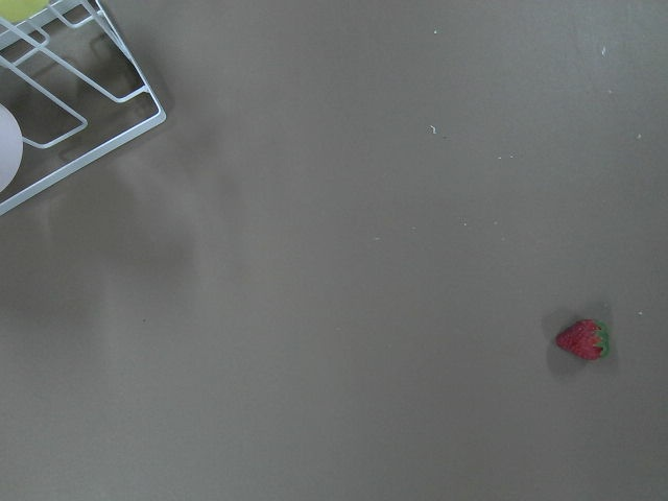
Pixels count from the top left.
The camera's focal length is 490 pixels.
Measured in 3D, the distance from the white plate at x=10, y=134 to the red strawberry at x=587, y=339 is 17.1 in.
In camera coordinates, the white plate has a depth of 12.5 in.
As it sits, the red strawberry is 1.2 in tall.
